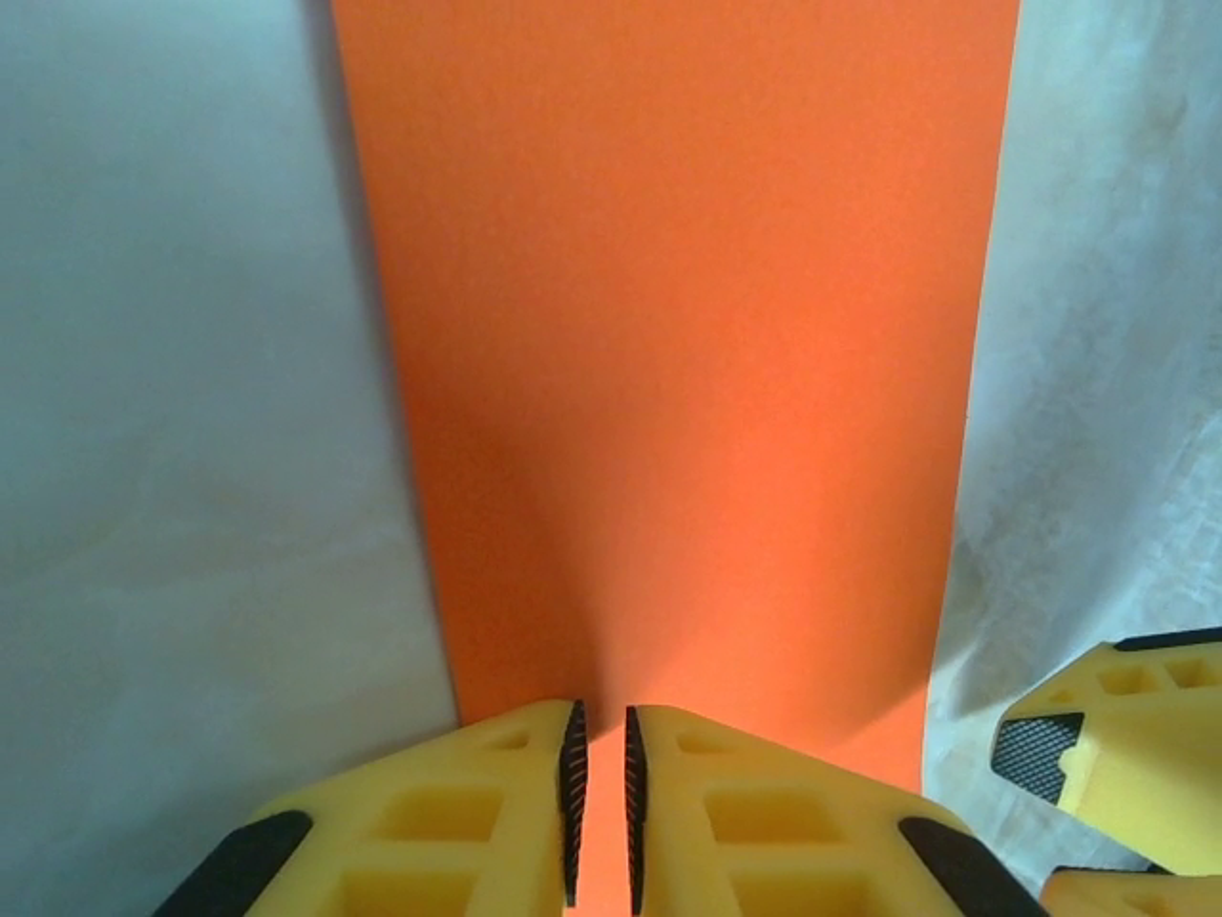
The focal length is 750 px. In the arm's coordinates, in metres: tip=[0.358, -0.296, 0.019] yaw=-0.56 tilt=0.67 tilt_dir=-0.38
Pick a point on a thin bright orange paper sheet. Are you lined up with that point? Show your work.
Thin bright orange paper sheet: pixel (680, 234)
Going straight down, the gripper lands at: (592, 728)
Gap right in the image ≈ 0.011 m
Gap up in the image ≈ 0.060 m
Image right, in the arm's axes = (cos(yaw), sin(yaw)) = (cos(-0.56), sin(-0.56)) = (0.847, -0.531)
Image up, in the arm's axes = (-sin(yaw), cos(yaw)) = (0.531, 0.847)
Move = gap right × image right + gap up × image up = 0.011 × (0.847, -0.531) + 0.060 × (0.531, 0.847) = (0.041, 0.045) m
New position = tip + move = (0.358, -0.296) + (0.041, 0.045) = (0.399, -0.251) m
Distance to move = √(0.041² + 0.045²) = 0.061 m
Lined up (within 0.02 m)? 0.061 ≥ 0.02, so no
